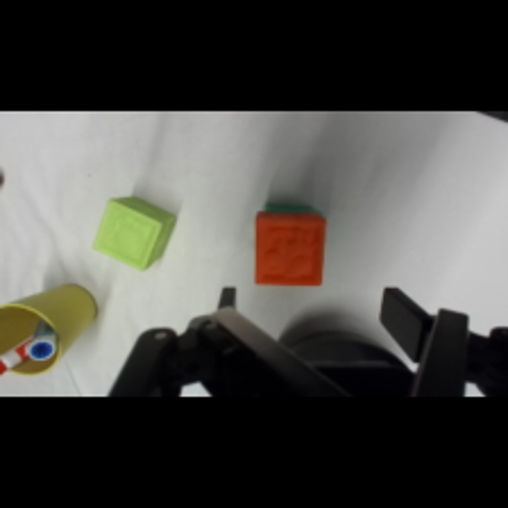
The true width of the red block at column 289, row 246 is 5 centimeters.
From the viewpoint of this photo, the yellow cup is 29 centimeters away.
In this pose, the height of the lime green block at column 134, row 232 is 5 centimeters.
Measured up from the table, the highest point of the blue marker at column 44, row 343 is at 11 centimeters.
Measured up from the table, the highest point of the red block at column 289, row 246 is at 10 centimeters.
